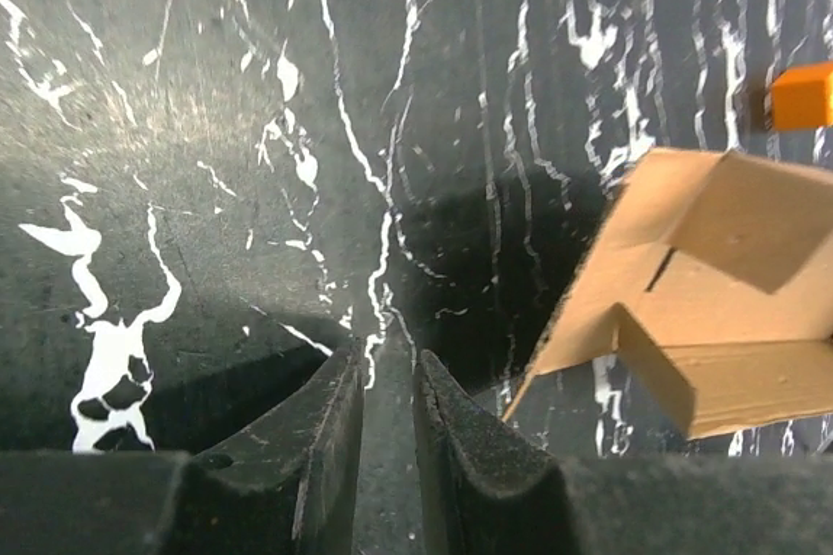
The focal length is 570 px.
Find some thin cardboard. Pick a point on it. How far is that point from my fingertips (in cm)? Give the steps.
Where the fingertips would meet: at (386, 364), depth ≈ 14.9 cm
Thin cardboard: at (685, 269), depth ≈ 23.0 cm
Ahead = object depth - fingertip depth = 23.0 - 14.9 = 8.1 cm
Right of the fingertips ≈ 12.1 cm
Down from the fingertips ≈ -2.8 cm
Distance = √(ahead² + right² + down²) = √(8.1² + 12.1² + (-2.8)²) = 14.8 cm
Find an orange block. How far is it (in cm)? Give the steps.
Location: (811, 92)
Edges: (807, 65), (812, 129)
Apparent size = √((812 - 807)² + (129 - 65)²) = 64 px
Physical size ≈ 3.6 cm
Distance = focal length × physical size / apparent size = 570 × 3.6 / 64 = 32.1 cm
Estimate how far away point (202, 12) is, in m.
0.123
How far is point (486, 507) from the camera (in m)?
0.043
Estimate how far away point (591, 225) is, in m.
0.227
